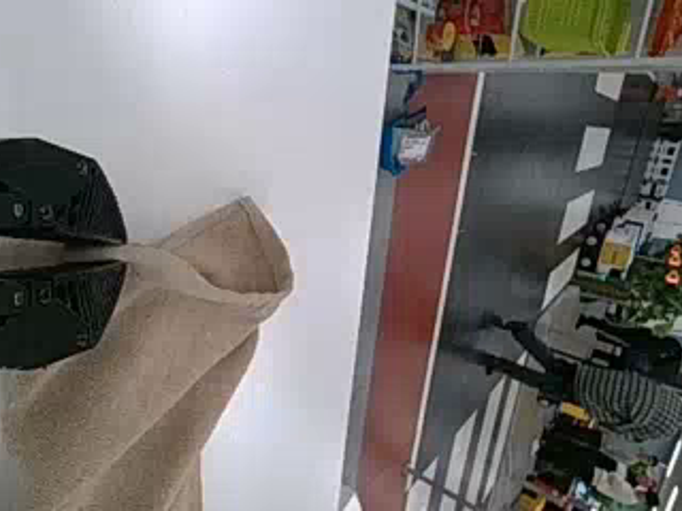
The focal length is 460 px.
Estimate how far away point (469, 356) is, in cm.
390.6
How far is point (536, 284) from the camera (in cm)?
524.6
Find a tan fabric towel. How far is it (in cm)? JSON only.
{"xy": [109, 416], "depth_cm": 28.1}
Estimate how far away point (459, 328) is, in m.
3.511
